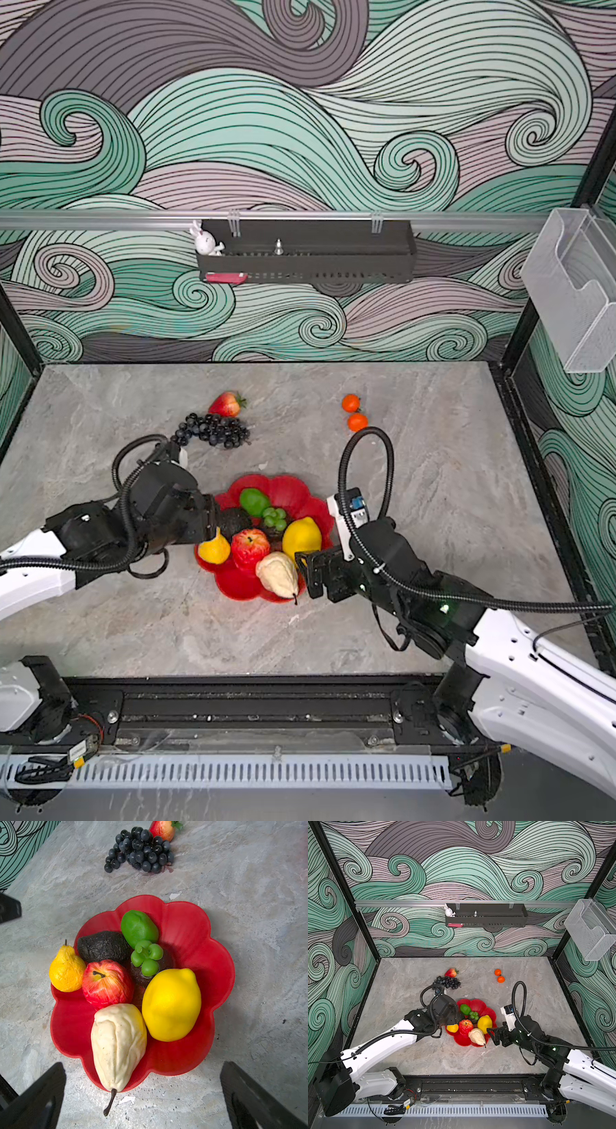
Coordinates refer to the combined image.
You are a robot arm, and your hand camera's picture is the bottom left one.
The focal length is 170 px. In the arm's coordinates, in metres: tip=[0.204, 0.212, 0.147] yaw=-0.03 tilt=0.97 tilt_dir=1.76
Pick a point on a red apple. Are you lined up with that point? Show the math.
Red apple: at (106, 983)
Where the gripper would land, going straight down: (168, 1069)
Offset right in the picture: about -0.067 m
Offset up in the picture: about 0.088 m
Picture right, in the arm's axes = (cos(yaw), sin(yaw)) = (cos(-0.03), sin(-0.03)) = (1.000, -0.030)
Picture up, in the arm's axes = (-sin(yaw), cos(yaw)) = (0.030, 1.000)
Move = offset right * picture right + offset up * picture up = -0.067 * (1.000, -0.030) + 0.088 * (0.030, 1.000) = (-0.064, 0.090) m
Target = tip + move = (0.204, 0.212) + (-0.064, 0.090) = (0.140, 0.302) m
Length of the move = sqrt((-0.064)^2 + 0.090^2) = 0.110 m
Lined up (within 0.02 m)? 0.110 >= 0.02, so no
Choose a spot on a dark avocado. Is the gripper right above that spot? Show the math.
Dark avocado: at (102, 946)
Where the gripper would land, going straight down: (168, 1069)
Offset right in the picture: about -0.086 m
Offset up in the picture: about 0.152 m
Picture right, in the arm's axes = (cos(yaw), sin(yaw)) = (cos(-0.03), sin(-0.03)) = (1.000, -0.030)
Picture up, in the arm's axes = (-sin(yaw), cos(yaw)) = (0.030, 1.000)
Move = offset right * picture right + offset up * picture up = -0.086 * (1.000, -0.030) + 0.152 * (0.030, 1.000) = (-0.081, 0.155) m
Target = tip + move = (0.204, 0.212) + (-0.081, 0.155) = (0.123, 0.367) m
Length of the move = sqrt((-0.081)^2 + 0.155^2) = 0.175 m
Lined up (within 0.02 m)? 0.175 >= 0.02, so no
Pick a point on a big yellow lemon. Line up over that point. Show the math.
Big yellow lemon: at (171, 1004)
Where the gripper would land, going straight down: (168, 1069)
Offset right in the picture: about 0.011 m
Offset up in the picture: about 0.054 m
Picture right, in the arm's axes = (cos(yaw), sin(yaw)) = (cos(-0.03), sin(-0.03)) = (1.000, -0.030)
Picture up, in the arm's axes = (-sin(yaw), cos(yaw)) = (0.030, 1.000)
Move = offset right * picture right + offset up * picture up = 0.011 * (1.000, -0.030) + 0.054 * (0.030, 1.000) = (0.013, 0.054) m
Target = tip + move = (0.204, 0.212) + (0.013, 0.054) = (0.217, 0.266) m
Length of the move = sqrt(0.013^2 + 0.054^2) = 0.056 m
Lined up before moving (within 0.02 m)? 0.056 >= 0.02, so no
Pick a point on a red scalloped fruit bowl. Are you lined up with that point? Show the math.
Red scalloped fruit bowl: at (190, 927)
Where the gripper would land, going straight down: (168, 1069)
Offset right in the picture: about 0.042 m
Offset up in the picture: about 0.168 m
Picture right, in the arm's axes = (cos(yaw), sin(yaw)) = (cos(-0.03), sin(-0.03)) = (1.000, -0.030)
Picture up, in the arm's axes = (-sin(yaw), cos(yaw)) = (0.030, 1.000)
Move = offset right * picture right + offset up * picture up = 0.042 * (1.000, -0.030) + 0.168 * (0.030, 1.000) = (0.047, 0.167) m
Target = tip + move = (0.204, 0.212) + (0.047, 0.167) = (0.251, 0.379) m
Length of the move = sqrt(0.047^2 + 0.167^2) = 0.173 m
Lined up (within 0.02 m)? 0.173 >= 0.02, so no
